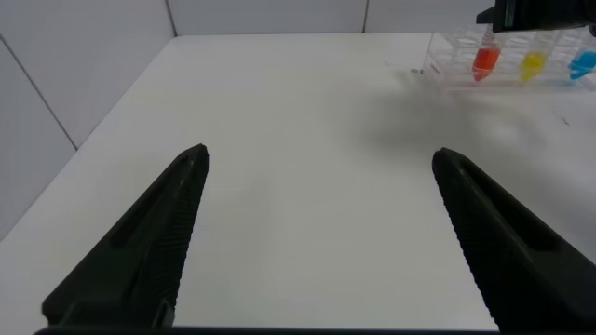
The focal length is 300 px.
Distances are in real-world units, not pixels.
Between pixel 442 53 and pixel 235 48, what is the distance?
0.36 metres

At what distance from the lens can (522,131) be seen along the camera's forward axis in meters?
0.37

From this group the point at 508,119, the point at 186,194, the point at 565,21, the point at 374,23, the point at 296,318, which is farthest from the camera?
the point at 374,23

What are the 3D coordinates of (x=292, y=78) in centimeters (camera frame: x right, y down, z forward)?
(0.1, -14.0, 47.9)

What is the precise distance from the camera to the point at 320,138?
1.210ft

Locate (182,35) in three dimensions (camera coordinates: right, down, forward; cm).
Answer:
(-22.7, -27.1, 62.1)

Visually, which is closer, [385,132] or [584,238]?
[584,238]

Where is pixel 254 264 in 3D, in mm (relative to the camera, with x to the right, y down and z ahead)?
(-31, 82, 250)

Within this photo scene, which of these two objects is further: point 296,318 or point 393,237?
point 393,237

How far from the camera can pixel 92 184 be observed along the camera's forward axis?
321mm

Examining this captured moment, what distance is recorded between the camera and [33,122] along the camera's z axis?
305mm

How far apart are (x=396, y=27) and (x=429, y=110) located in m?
0.31

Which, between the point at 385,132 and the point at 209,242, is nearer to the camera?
the point at 209,242

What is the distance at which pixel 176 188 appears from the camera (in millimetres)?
91

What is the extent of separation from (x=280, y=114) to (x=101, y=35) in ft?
0.87

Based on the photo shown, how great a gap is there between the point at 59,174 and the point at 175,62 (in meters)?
0.28

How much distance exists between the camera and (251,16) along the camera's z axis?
1.968 feet

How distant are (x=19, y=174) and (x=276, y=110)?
287 mm

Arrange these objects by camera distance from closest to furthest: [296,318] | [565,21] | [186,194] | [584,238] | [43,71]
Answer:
[186,194] < [296,318] < [584,238] < [565,21] < [43,71]

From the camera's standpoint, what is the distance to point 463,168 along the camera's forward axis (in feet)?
0.33

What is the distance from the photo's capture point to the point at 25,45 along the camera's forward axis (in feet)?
0.97

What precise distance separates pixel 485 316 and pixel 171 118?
397 millimetres

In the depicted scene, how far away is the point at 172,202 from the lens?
0.09 metres
